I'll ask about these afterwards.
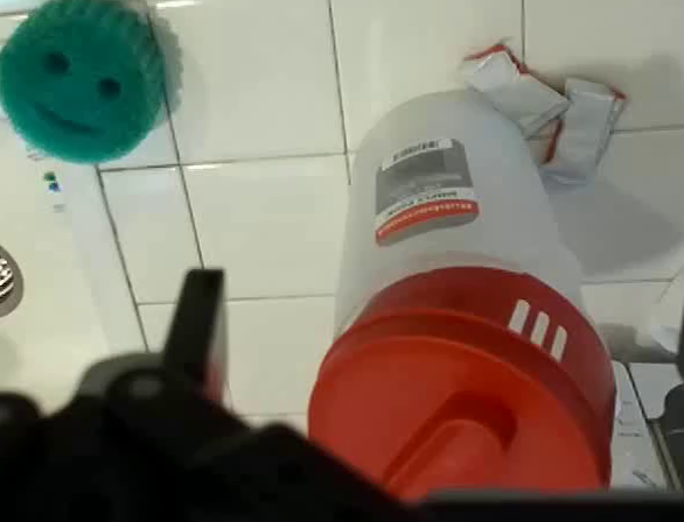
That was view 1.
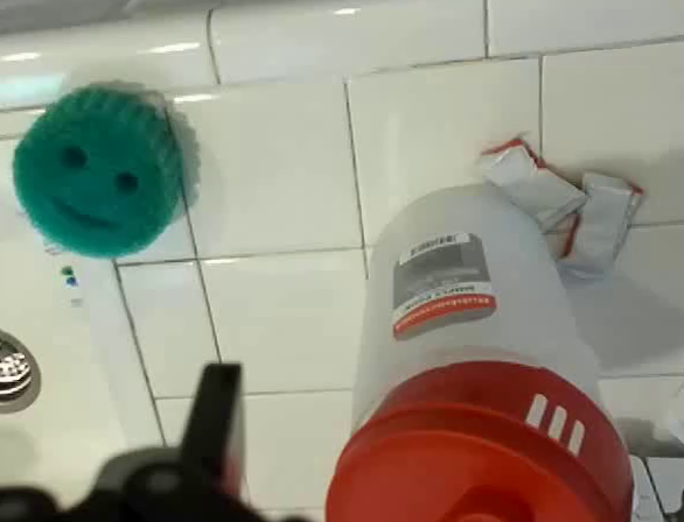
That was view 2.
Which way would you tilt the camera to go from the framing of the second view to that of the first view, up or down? down
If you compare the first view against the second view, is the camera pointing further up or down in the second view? up
